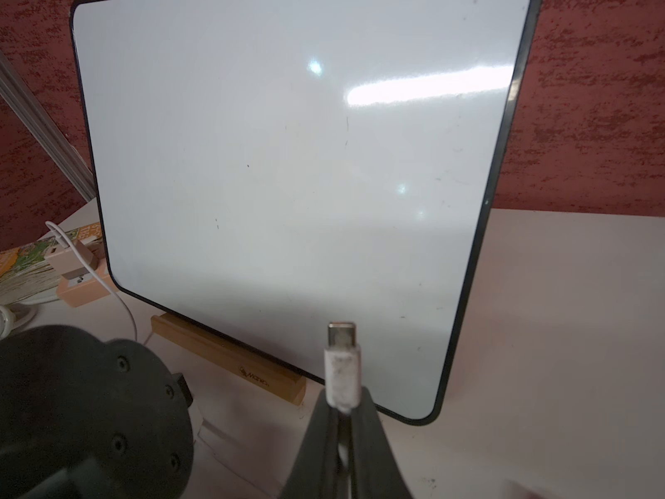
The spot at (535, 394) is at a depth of 0.274 m.
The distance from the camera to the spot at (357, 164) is 0.196 m.
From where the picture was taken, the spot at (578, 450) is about 0.239 m away.
